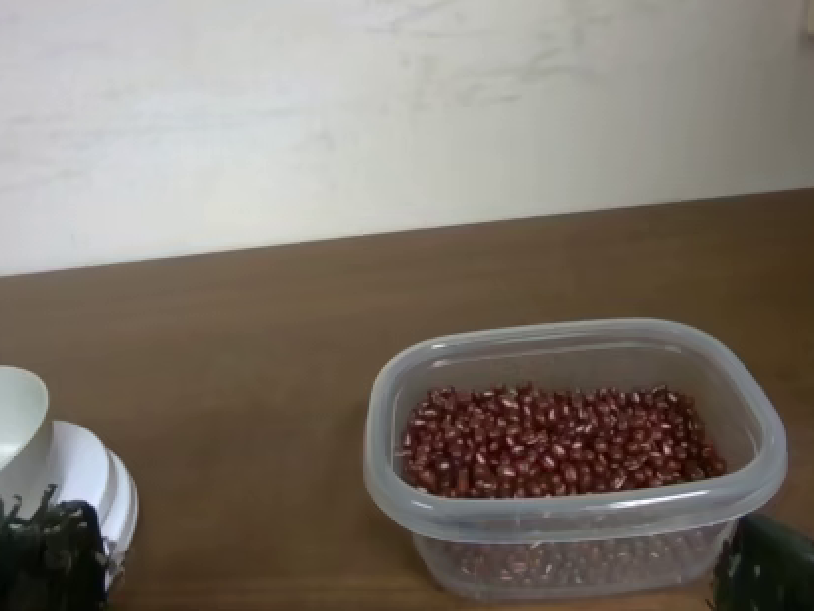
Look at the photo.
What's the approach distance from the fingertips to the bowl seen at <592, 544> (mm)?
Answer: Roughly 109 mm.
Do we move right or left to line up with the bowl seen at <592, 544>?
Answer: Looks like right.
